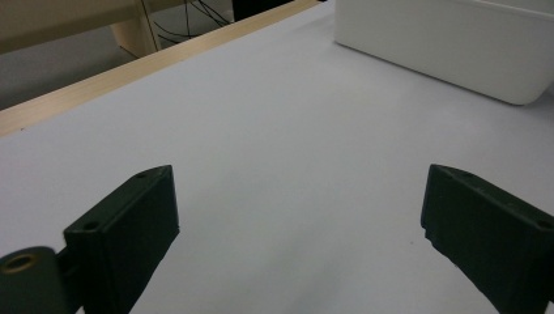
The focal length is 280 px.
1. Is pixel 133,29 or pixel 443,93 the nearer one?
It's pixel 443,93.
2. Which of these is closer to the viewer: pixel 384,100 or pixel 157,186?
That's pixel 157,186.
3. please estimate depth for pixel 170,15
Roughly is fine.
Maybe 73 inches.
4. Measure how far pixel 157,186 and pixel 443,93 are from each other. Roughly is fine.
Close to 14 inches.
5. For this image, determine the depth of pixel 456,17. Roughly is fine.
It's about 12 inches away.
6. Is pixel 535,94 at less than 6 inches from the camera?
Nope
